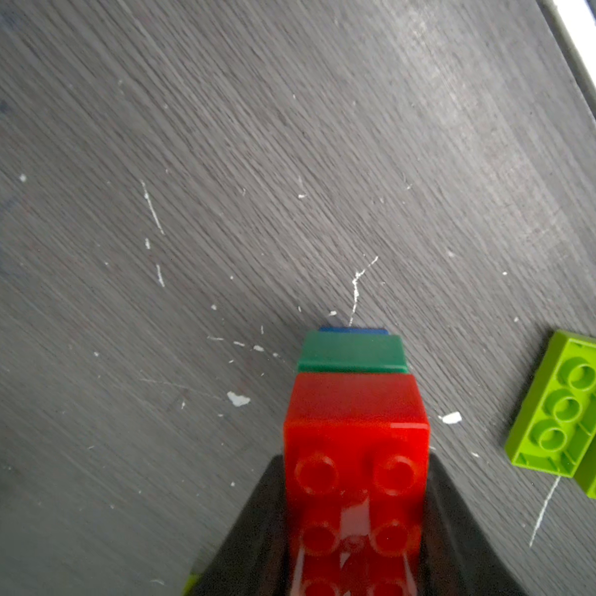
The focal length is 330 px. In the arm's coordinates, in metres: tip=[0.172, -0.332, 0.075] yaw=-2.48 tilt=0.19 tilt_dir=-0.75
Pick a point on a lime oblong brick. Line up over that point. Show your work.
Lime oblong brick: pixel (582, 369)
Where the gripper would land: (348, 475)
Error right in the image: about 0.106 m
Error up in the image: about -0.003 m
Image right, in the arm's axes = (cos(yaw), sin(yaw)) = (cos(-2.48), sin(-2.48)) = (-0.789, -0.614)
Image up, in the arm's axes = (-sin(yaw), cos(yaw)) = (0.614, -0.789)
Move = error right * image right + error up * image up = 0.106 * (-0.789, -0.614) + (-0.003) * (0.614, -0.789) = (-0.085, -0.063) m
Goal = tip + move = (0.172, -0.332) + (-0.085, -0.063) = (0.087, -0.395) m
Length of the move = sqrt((-0.085)^2 + (-0.063)^2) = 0.106 m
Lined up to begin with (within 0.02 m)? 0.106 >= 0.02, so no
